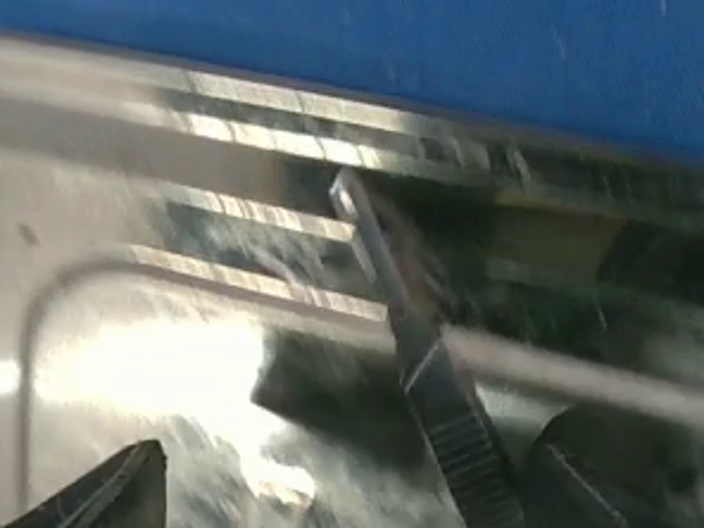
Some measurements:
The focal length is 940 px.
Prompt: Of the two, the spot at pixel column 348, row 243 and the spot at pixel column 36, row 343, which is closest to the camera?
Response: the spot at pixel column 348, row 243

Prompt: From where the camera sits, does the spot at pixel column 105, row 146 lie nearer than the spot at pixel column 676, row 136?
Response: no

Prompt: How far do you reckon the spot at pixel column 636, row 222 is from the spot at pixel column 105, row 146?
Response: 8.7 cm

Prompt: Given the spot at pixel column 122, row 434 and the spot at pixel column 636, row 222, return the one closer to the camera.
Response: the spot at pixel column 636, row 222

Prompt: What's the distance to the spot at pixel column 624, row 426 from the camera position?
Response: 14.4 cm

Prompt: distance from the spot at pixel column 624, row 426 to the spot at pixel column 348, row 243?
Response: 5.2 cm

